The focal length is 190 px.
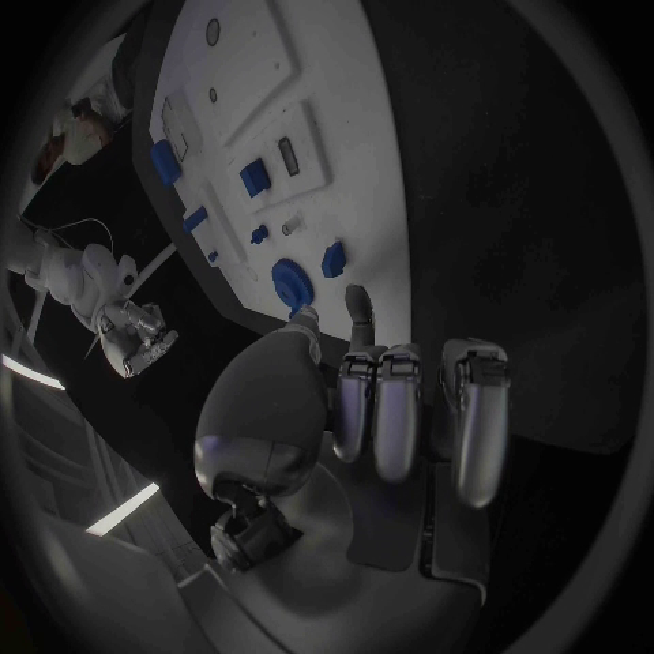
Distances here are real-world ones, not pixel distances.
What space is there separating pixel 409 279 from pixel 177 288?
6.353 feet

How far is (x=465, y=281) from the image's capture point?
0.391ft

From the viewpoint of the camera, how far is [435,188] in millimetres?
94

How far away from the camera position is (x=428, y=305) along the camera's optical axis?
15.5 centimetres

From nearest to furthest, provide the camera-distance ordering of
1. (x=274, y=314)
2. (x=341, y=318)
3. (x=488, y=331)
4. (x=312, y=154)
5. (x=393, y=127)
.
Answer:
(x=393, y=127), (x=312, y=154), (x=488, y=331), (x=341, y=318), (x=274, y=314)

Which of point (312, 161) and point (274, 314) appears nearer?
point (312, 161)

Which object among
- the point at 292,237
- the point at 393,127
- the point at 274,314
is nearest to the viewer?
the point at 393,127

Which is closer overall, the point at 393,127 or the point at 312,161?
the point at 393,127

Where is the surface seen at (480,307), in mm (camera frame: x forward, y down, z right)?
(122, -14, 122)

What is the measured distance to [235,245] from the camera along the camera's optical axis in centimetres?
25.2

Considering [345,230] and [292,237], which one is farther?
[292,237]

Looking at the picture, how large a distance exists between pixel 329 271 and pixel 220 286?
1.514ft

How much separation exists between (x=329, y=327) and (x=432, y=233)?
181 millimetres

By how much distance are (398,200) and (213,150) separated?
212mm

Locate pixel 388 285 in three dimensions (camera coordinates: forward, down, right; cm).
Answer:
(15.9, -3.1, 5.2)

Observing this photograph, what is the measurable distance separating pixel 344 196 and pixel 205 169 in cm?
20.8

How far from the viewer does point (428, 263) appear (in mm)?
131

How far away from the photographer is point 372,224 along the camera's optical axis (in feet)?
0.428

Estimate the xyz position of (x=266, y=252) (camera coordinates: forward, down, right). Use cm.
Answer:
(23.7, -8.2, -8.6)

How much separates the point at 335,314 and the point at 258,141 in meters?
0.175

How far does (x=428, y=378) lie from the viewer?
0.713ft

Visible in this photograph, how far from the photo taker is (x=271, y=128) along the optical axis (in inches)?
4.15

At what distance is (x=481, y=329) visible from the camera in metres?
0.132
